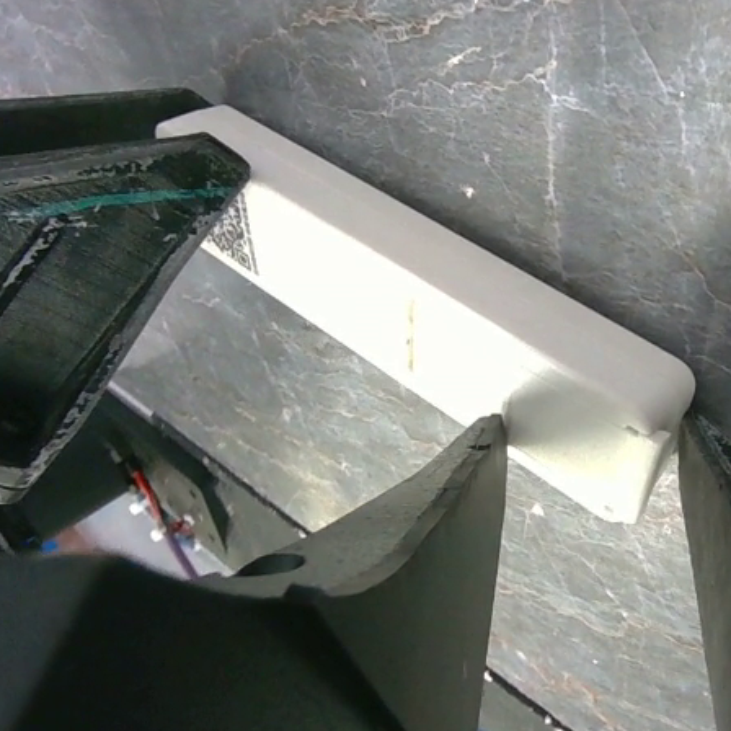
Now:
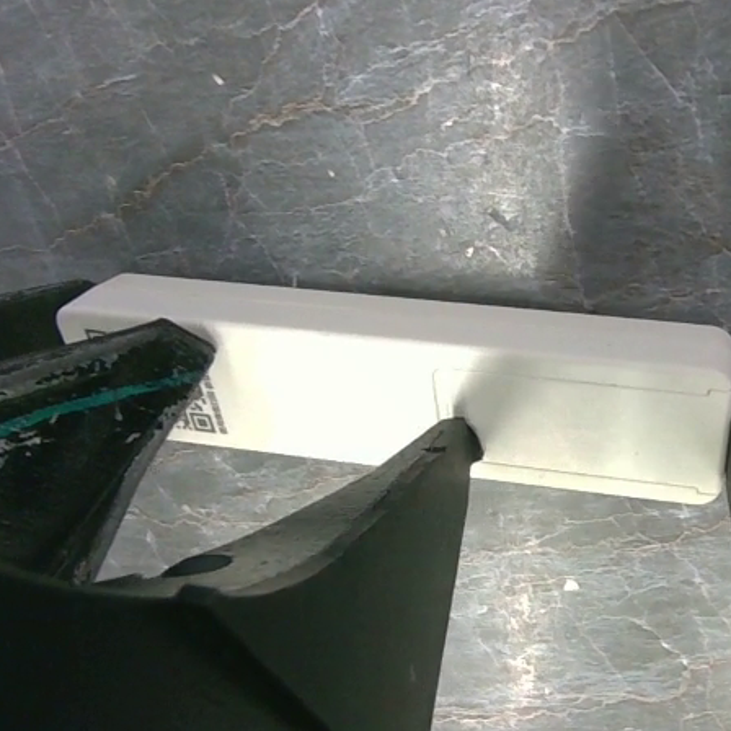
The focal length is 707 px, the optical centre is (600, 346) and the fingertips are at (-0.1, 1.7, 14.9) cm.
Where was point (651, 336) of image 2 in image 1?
[611, 348]
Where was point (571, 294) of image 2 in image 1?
[551, 262]
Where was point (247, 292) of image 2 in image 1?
[301, 160]
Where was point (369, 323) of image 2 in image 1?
[385, 236]
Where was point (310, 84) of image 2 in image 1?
out of view
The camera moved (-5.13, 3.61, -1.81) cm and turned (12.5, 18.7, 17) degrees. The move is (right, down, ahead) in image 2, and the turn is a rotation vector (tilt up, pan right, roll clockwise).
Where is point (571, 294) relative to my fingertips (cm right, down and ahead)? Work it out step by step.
In image 1: (551, 262)
Lens distortion: small
With the camera's turn undone = (551, 262) rotated by (-12.5, -18.7, -17) degrees = (306, 472)
Parallax in x = 306 - 571 = -265 px
Pixels from centre = 306 - 600 = -294 px
Depth = (focal length * move right - pixels from centre * move ahead) / parallax = (707 * (-5.13) - (-294) * (-1.81)) / (-265) = (-3626.91 - 532.14) / (-265) = -4159.05 / (-265) = 15.7 cm
Right of the camera = (x - centre x) * depth / focal length = (571 - 600) * 15.7 / 707 = -0.6 cm
Down from the camera = (y - centre y) * depth / focal length = (294 - 346) * 15.7 / 707 = -1.2 cm
From the fingertips = (right, down, depth) - fingertips = (-0.6, -1.2, 15.7) - (-0.1, 1.7, 14.9) = (-0.5, -2.9, 0.8) cm
Would closing now pinch that exact spot? no
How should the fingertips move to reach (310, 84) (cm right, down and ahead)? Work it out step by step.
In image 1: out of view, so can't triangulate
Estimated depth ≈ 14.5 cm
Right of the camera = (x - centre x) * depth / focal length = (310 - 600) * 14.5 / 707 = -5.9 cm
Down from the camera = (y - centre y) * depth / focal length = (84 - 346) * 14.5 / 707 = -5.4 cm
From the fingertips = (right, down, depth) - fingertips = (-5.9, -5.4, 14.5) - (-0.1, 1.7, 14.9) = (-5.8, -7.1, -0.4) cm
Would closing now pinch that exact spot? no
